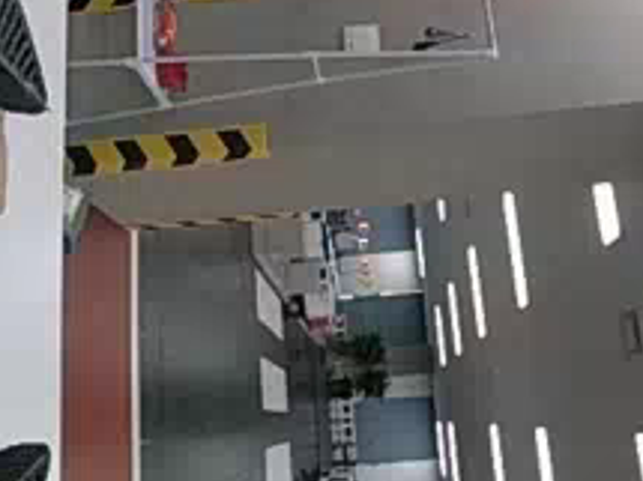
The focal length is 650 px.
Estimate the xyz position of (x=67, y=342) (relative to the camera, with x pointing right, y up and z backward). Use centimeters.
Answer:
(-97.6, -39.2, -244.7)

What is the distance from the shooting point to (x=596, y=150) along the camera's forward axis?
257.6 centimetres

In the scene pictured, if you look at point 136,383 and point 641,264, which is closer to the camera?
point 136,383

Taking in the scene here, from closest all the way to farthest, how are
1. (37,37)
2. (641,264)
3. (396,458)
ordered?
(37,37) → (641,264) → (396,458)

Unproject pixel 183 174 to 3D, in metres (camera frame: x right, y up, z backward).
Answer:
(-0.531, 0.250, -2.509)

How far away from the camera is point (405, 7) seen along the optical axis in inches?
94.38

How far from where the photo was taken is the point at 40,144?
0.586m

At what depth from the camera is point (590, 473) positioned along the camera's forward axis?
16.082ft

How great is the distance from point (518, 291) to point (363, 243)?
17.957 ft

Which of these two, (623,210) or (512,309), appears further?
(512,309)

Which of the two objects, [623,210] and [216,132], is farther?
[623,210]

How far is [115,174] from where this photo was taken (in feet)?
8.089

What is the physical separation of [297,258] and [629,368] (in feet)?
14.965

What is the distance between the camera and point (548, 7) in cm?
232.8

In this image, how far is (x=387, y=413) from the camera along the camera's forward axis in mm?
11566

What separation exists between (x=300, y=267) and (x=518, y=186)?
6.074 meters

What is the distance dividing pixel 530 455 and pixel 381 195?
4978 millimetres

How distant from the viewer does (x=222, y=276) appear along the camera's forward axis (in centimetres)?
536.8

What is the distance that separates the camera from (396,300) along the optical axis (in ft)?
38.965

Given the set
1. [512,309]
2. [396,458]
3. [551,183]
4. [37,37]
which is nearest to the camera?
[37,37]

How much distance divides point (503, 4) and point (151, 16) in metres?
1.219

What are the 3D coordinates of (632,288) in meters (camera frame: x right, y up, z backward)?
(1.867, -0.292, -3.922)

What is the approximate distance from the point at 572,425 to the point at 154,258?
369.3 cm
